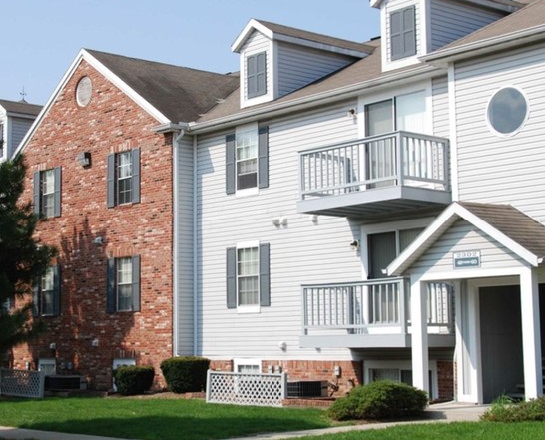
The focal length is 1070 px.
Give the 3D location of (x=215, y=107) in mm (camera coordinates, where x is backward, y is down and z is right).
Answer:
(-30184, -3172, -1614)

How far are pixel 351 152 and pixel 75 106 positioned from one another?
486 inches

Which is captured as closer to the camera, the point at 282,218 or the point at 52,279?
the point at 282,218

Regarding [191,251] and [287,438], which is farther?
[191,251]

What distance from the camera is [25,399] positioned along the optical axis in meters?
28.1

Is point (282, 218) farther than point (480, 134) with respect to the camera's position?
Yes

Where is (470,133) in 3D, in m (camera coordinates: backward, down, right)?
(-21.04, -1.71, 3.90)

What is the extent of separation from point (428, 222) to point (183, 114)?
367 inches

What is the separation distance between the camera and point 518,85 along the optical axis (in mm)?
20353

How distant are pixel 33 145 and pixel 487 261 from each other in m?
18.5

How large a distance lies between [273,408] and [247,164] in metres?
7.73

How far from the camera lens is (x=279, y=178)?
85.7ft

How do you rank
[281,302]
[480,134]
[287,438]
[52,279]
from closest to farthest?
[287,438] → [480,134] → [281,302] → [52,279]

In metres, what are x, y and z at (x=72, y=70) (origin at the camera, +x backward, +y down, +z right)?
(-32.06, -4.46, -5.97)

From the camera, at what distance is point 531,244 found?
1840 cm

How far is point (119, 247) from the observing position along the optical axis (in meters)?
29.9

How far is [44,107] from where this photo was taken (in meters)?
32.7

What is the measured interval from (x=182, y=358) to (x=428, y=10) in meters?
10.6

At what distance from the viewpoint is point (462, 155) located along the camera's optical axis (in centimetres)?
2118

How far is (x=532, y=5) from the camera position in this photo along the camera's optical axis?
70.5 feet

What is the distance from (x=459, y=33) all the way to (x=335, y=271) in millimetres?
6041

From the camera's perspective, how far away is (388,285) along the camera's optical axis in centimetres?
2190

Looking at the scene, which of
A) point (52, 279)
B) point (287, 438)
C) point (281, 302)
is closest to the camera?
point (287, 438)
